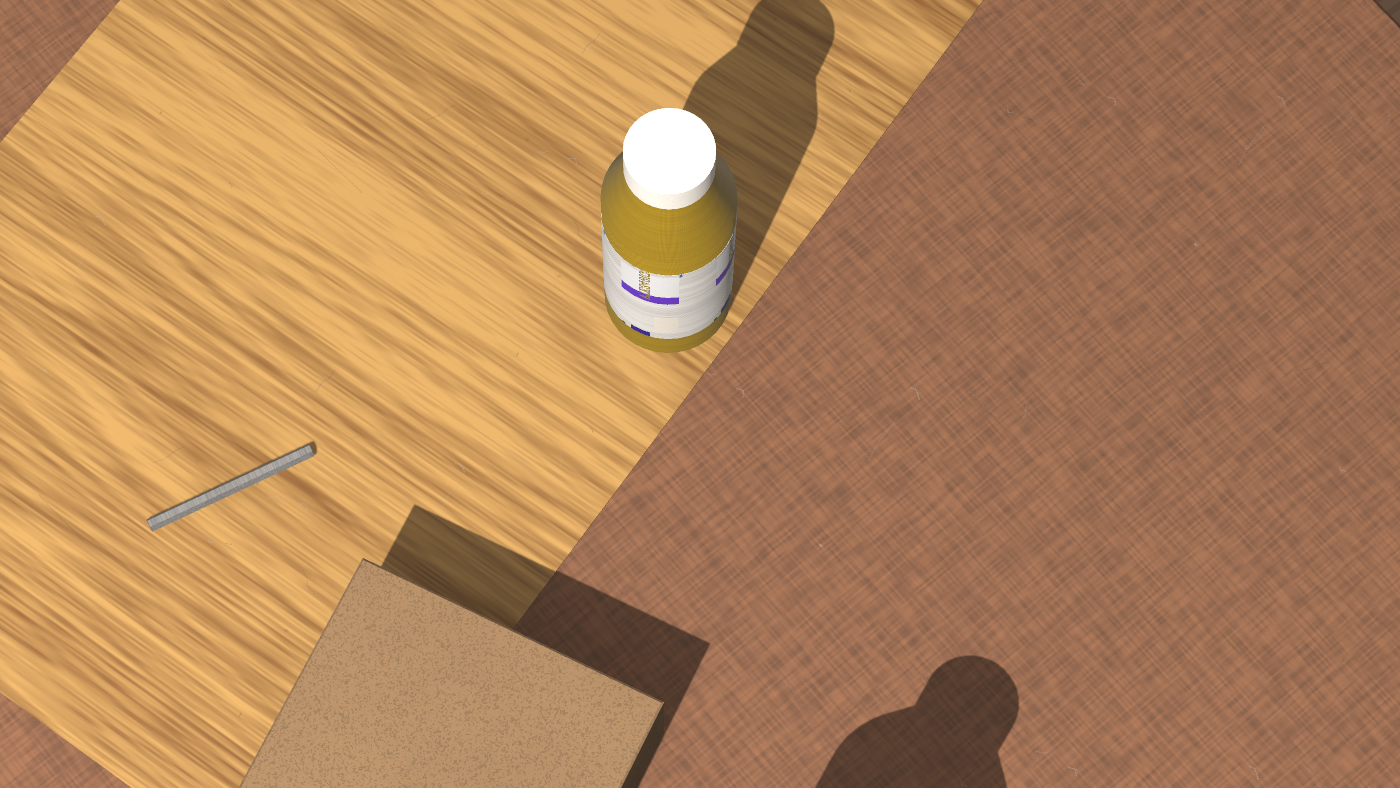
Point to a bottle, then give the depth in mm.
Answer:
(668, 233), 1104 mm

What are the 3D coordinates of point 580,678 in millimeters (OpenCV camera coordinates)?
(-39, 94, 1112)

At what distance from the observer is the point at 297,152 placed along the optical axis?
122.3 centimetres

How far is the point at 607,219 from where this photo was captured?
3.666 feet

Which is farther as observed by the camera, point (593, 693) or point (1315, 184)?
point (1315, 184)

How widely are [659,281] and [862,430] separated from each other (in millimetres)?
106

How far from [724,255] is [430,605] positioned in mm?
153

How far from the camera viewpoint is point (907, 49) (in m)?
1.240

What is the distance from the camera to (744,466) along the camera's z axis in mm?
1188

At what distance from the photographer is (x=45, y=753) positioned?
3.781 ft

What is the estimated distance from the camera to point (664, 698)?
1161mm

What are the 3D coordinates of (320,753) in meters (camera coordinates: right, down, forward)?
(-0.124, 0.117, 1.103)

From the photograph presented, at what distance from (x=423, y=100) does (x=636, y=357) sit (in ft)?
0.413

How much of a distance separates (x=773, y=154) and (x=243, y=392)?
0.209 meters

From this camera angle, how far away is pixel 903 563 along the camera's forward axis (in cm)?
117.8

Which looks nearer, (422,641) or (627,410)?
(422,641)

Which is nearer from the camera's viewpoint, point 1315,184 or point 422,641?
point 422,641

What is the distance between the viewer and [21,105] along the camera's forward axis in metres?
1.229
